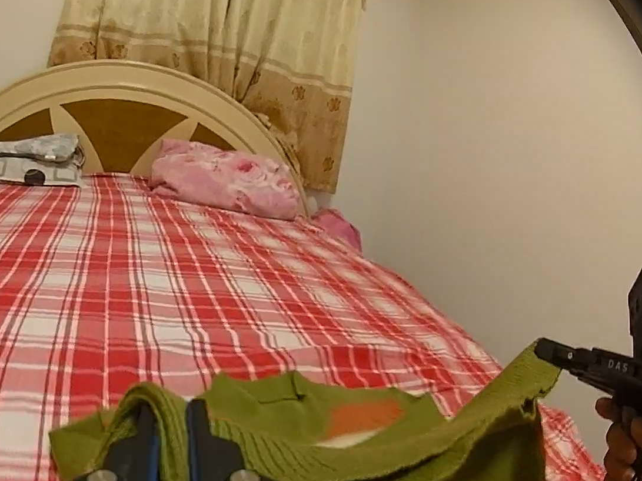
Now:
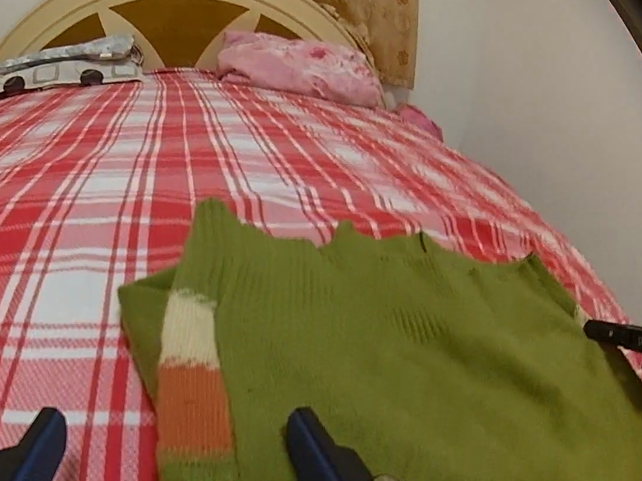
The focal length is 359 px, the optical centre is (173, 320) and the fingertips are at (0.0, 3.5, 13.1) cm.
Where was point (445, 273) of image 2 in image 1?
[303, 409]
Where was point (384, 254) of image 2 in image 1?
[252, 399]
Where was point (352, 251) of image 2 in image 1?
[223, 398]
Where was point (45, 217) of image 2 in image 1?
out of view
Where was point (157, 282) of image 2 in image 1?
[76, 428]
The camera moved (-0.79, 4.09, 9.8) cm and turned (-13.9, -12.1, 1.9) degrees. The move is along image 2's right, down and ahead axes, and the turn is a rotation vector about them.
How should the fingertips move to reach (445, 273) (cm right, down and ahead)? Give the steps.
Same point in image 1: (303, 409)
Lens distortion: too large to triangulate
Depth by eye ≈ 21.6 cm
Right of the camera ≈ 20.9 cm
Down from the camera ≈ -3.6 cm
Offset = (right, down, depth) - fingertips = (20.9, -3.6, 21.6) - (0.0, 3.5, 13.1) = (20.9, -7.1, 8.5) cm
Between the fingers? no
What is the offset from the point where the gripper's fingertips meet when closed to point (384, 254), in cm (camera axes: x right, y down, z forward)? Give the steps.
Same point in image 1: (252, 399)
Lens distortion: too large to triangulate
Depth by eye ≈ 23.9 cm
Right of the camera ≈ 16.2 cm
Down from the camera ≈ -5.1 cm
Offset = (right, down, depth) - fingertips = (16.2, -5.1, 23.9) - (0.0, 3.5, 13.1) = (16.2, -8.6, 10.8) cm
Between the fingers? no
